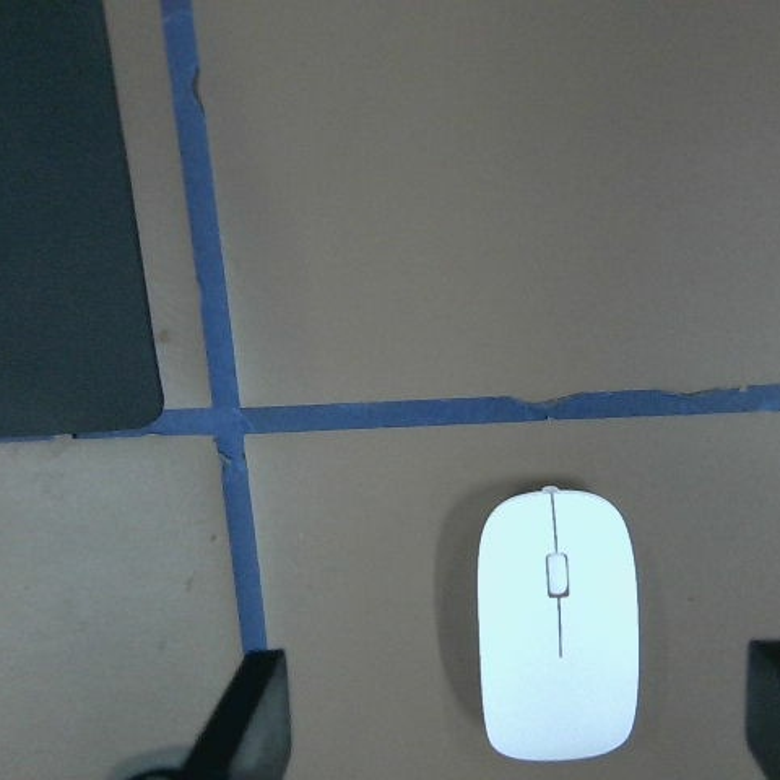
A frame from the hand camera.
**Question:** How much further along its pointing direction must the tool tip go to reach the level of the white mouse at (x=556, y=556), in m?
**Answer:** 0.110 m

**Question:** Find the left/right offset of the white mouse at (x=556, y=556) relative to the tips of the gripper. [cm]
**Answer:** right 2.3 cm

